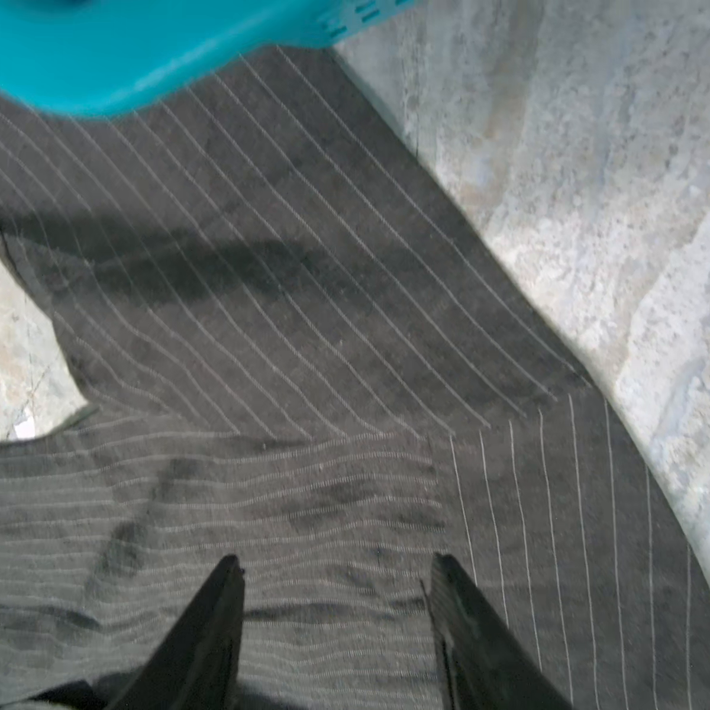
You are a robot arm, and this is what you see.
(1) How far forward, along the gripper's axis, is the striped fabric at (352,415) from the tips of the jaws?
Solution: 87 mm
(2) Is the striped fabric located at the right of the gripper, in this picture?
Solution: Yes
